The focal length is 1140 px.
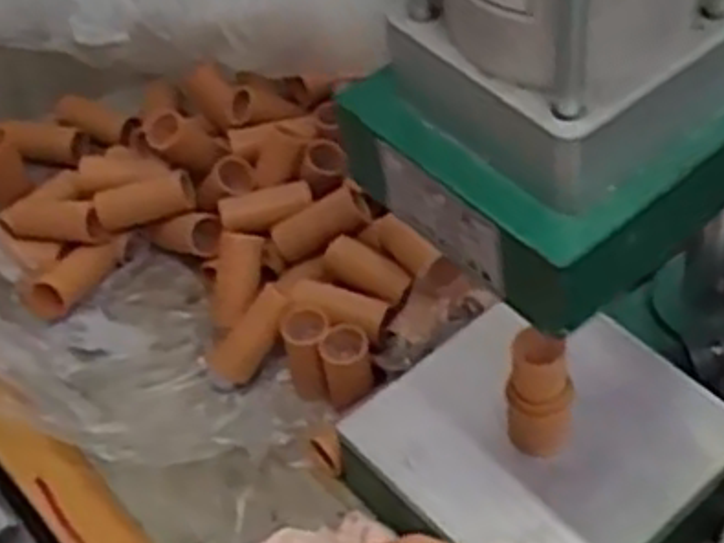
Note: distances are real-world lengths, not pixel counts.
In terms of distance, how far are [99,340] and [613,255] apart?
0.334 m

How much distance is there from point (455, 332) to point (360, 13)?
8.07 inches

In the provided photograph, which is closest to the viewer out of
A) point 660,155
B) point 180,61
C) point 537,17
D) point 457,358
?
point 537,17

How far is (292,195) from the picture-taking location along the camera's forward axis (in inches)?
22.32

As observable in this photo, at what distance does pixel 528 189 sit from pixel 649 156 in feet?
0.112

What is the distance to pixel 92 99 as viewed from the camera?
26.29 inches

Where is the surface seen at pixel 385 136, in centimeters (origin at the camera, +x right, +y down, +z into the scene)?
(0.7, -3.8, 32.1)

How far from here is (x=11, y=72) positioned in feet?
2.004

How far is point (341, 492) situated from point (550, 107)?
27.2 cm

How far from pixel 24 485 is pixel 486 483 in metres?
0.203

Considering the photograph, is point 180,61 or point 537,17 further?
point 180,61

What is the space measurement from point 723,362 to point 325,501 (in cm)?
18.0

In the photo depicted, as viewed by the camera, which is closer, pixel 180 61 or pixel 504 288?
pixel 504 288

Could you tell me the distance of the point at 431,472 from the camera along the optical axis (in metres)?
0.445

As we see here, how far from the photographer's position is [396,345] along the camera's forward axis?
19.93 inches

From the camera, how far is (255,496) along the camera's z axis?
1.668ft

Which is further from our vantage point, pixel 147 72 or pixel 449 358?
pixel 147 72

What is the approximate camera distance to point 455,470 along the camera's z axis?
1.461ft

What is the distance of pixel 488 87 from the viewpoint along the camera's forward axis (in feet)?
0.946

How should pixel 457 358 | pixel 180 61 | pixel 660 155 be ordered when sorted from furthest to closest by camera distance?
pixel 180 61, pixel 457 358, pixel 660 155

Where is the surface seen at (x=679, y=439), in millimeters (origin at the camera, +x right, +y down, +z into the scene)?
(125, 66, 441)

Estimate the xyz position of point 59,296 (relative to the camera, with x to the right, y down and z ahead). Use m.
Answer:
(-0.144, 0.012, 0.564)

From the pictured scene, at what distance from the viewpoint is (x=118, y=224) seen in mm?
585
